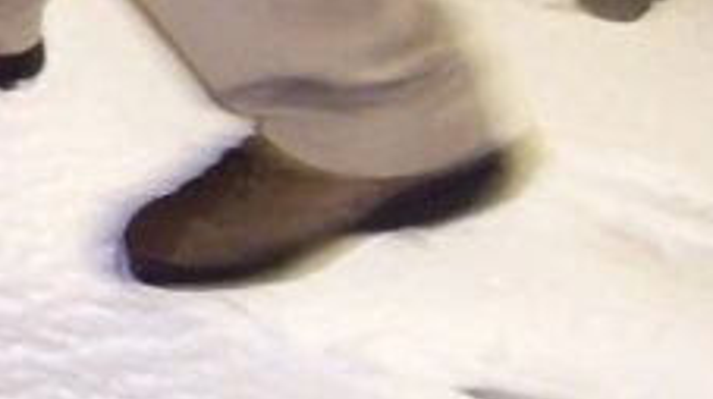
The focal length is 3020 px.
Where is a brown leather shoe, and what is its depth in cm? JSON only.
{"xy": [287, 215], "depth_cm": 213.6}
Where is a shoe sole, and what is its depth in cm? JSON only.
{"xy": [375, 221], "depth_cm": 215.0}
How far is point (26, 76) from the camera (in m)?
2.340
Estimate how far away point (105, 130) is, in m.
2.302
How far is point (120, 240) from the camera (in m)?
2.196
